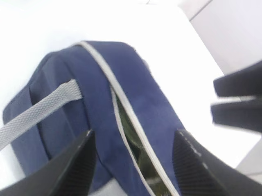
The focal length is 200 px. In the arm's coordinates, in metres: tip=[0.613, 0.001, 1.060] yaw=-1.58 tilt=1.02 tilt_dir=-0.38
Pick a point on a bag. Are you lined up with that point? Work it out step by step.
Bag: pixel (85, 106)
Going straight down, the gripper lands at: (43, 186)
Gap right in the picture ~ -0.015 m, after correcting for the viewing angle (in raw pixels, the point is right of the landing spot)
Gap up in the picture ~ 0.046 m
Picture right, in the arm's axes = (cos(yaw), sin(yaw)) = (cos(-1.58), sin(-1.58)) = (-0.009, -1.000)
Picture up, in the arm's axes = (-sin(yaw), cos(yaw)) = (1.000, -0.009)
Move = gap right * picture right + gap up * picture up = -0.015 * (-0.009, -1.000) + 0.046 * (1.000, -0.009) = (0.046, 0.015) m
Target = tip + move = (0.613, 0.001) + (0.046, 0.015) = (0.659, 0.016) m
Length of the move = sqrt(0.046**2 + 0.015**2) = 0.048 m
Lined up (within 0.02 m)? 0.048 >= 0.02, so no
